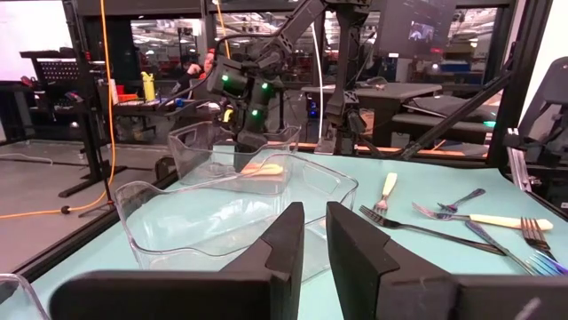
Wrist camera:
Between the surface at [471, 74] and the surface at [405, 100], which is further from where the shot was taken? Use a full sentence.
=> Between the surface at [405, 100] and the surface at [471, 74], the one lying at greater depth is the surface at [471, 74].
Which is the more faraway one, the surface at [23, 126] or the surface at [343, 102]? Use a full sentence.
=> When the surface at [23, 126] and the surface at [343, 102] are compared by camera distance, the farther is the surface at [23, 126].
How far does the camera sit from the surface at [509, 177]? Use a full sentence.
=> The surface at [509, 177] appears at a camera distance of 65.0 centimeters.
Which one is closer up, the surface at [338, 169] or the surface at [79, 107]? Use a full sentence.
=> Of the surface at [338, 169] and the surface at [79, 107], nearest the camera position is the surface at [338, 169].
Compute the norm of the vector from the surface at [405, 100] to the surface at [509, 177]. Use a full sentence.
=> The estimated distance from the surface at [509, 177] to the surface at [405, 100] is 52.2 centimeters.
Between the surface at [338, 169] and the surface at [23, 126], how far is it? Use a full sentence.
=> The surface at [338, 169] lies at a distance from the surface at [23, 126] of about 462.4 centimeters.
